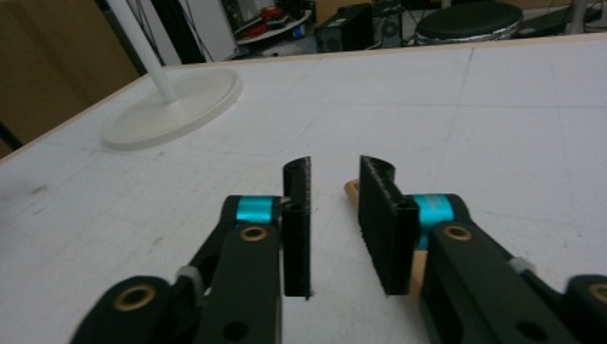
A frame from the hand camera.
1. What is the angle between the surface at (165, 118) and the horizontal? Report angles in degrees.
0 degrees
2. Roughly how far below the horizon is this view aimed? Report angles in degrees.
37 degrees
